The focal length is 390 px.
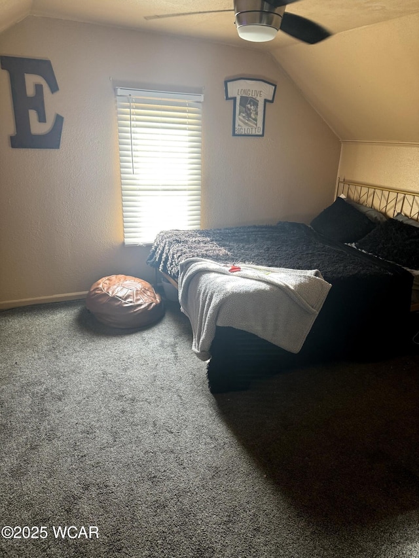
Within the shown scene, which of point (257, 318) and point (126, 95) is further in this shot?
point (126, 95)

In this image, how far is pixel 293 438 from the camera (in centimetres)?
210

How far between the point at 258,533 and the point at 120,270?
272cm

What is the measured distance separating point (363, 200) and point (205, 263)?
216 centimetres

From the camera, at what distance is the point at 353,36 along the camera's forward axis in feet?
9.12

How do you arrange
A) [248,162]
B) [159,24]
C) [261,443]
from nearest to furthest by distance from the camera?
[261,443]
[159,24]
[248,162]

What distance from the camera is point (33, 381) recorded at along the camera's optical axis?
8.25ft

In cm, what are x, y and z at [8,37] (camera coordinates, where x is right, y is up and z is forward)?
(-150, 180, 293)

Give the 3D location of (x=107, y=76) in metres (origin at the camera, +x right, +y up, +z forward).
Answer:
(-0.85, 1.69, 3.28)

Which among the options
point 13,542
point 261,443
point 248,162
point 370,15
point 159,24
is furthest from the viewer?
point 248,162

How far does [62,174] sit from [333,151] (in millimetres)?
2793

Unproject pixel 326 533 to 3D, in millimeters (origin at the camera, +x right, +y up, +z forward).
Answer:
(475, -1034, 1596)

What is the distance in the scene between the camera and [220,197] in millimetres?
3975

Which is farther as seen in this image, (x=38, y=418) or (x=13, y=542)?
(x=38, y=418)

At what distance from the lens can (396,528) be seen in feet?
5.34

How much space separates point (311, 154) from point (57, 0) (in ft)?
8.76

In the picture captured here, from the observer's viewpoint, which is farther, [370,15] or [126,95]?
[126,95]

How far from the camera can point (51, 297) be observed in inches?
143

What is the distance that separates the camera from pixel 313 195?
4.34m

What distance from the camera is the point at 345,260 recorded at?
2961 mm

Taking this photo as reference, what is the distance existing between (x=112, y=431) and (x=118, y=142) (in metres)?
2.44

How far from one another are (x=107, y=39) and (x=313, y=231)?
8.16ft

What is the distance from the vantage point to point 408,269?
3023 mm
